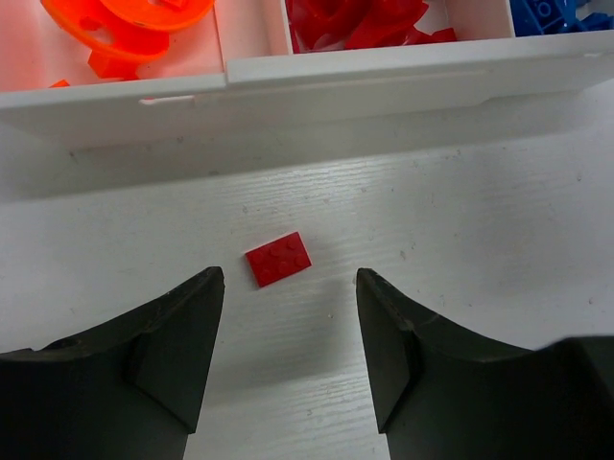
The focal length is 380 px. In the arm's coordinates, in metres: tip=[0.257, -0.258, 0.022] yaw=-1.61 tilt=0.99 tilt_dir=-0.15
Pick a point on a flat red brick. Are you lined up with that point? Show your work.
Flat red brick: at (278, 259)
Where the gripper would land if lowered vertically: (292, 276)
Error right in the image ≈ -0.006 m
Error up in the image ≈ 0.007 m
Image right, in the arm's axes = (cos(yaw), sin(yaw)) = (cos(-1.61), sin(-1.61)) = (-0.039, -0.999)
Image up, in the arm's axes = (-sin(yaw), cos(yaw)) = (0.999, -0.039)
Move = error right × image right + error up × image up = -0.006 × (-0.039, -0.999) + 0.007 × (0.999, -0.039) = (0.007, 0.006) m
New position = tip + move = (0.257, -0.258) + (0.007, 0.006) = (0.264, -0.252) m
Distance to move = √(0.007² + 0.006²) = 0.009 m
Lined up (within 0.02 m)? 0.009 < 0.02, so yes
